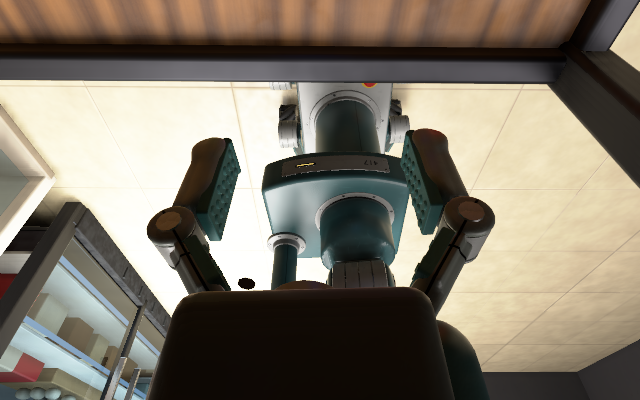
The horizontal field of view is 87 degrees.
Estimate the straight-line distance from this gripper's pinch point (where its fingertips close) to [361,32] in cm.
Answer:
33.9

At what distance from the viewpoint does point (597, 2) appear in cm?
36.7

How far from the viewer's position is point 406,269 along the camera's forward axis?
8.137ft

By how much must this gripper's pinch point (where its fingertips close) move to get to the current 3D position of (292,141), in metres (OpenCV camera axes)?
(-0.089, -0.176, 0.983)

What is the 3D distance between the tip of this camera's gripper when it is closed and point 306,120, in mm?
885

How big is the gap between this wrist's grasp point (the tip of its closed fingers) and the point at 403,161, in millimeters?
30

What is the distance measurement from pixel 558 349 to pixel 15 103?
16.534 feet

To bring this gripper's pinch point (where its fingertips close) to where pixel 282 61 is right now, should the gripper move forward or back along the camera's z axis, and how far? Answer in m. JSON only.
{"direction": "forward", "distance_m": 0.278}

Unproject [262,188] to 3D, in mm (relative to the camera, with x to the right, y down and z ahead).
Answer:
(-111, -22, 655)

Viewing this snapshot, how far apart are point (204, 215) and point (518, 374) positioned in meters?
5.49

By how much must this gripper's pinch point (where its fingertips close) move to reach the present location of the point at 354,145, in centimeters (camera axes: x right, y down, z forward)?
(8.0, -11.0, 65.8)

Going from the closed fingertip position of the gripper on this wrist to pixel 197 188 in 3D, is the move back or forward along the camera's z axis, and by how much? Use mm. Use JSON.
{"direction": "back", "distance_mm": 19}

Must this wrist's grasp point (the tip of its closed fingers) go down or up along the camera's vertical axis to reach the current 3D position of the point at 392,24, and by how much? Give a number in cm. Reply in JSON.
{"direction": "up", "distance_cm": 18.9}

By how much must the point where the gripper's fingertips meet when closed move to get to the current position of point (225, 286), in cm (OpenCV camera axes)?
(-2.4, 3.7, -3.3)

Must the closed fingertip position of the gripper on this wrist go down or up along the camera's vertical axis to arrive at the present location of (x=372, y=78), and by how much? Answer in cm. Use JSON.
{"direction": "up", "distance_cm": 13.4}

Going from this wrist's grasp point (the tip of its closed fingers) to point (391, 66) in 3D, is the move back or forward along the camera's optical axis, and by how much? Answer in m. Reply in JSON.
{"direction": "forward", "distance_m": 0.283}

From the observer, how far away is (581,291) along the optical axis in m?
2.75

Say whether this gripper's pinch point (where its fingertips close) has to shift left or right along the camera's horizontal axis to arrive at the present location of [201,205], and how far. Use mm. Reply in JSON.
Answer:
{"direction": "left", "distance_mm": 34}

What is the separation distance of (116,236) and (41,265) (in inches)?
21.09

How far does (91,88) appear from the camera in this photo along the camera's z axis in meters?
1.40
